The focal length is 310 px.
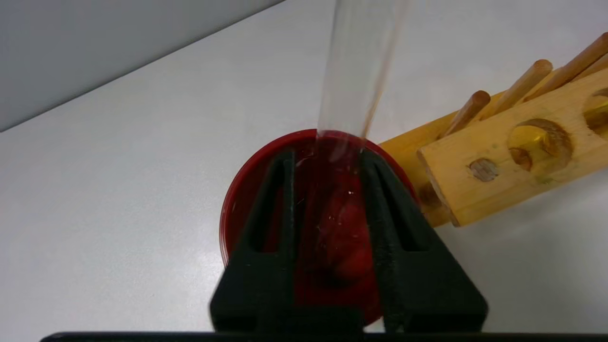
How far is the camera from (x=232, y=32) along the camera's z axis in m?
0.268

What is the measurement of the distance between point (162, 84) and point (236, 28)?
3.20 inches

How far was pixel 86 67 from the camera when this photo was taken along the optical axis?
26.0 centimetres

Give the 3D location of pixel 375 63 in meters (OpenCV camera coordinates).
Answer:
(0.056, -0.080, 0.232)

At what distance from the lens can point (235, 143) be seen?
0.789 feet

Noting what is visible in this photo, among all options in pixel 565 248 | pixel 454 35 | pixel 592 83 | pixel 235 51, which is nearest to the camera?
pixel 592 83

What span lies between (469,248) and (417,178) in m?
0.057

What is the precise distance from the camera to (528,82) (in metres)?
0.146

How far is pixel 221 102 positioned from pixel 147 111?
0.068 m

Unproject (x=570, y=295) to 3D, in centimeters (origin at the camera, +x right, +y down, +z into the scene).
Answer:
(15.7, 7.4, 17.7)

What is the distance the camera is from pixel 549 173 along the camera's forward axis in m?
0.115

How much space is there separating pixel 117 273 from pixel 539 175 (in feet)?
0.887

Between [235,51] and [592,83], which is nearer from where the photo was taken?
[592,83]

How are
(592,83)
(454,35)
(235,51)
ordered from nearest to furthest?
1. (592,83)
2. (454,35)
3. (235,51)

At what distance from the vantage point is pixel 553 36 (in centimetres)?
21.6

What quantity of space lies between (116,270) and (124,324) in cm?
3.9

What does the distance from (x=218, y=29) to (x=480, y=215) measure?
0.832 feet

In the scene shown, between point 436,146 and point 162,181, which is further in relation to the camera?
point 162,181

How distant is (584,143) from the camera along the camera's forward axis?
0.115 meters

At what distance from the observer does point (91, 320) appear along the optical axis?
0.743 ft

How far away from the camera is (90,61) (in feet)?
0.843

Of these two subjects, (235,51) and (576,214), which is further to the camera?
(235,51)

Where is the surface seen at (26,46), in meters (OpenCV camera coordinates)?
(-0.205, -0.092, 0.227)
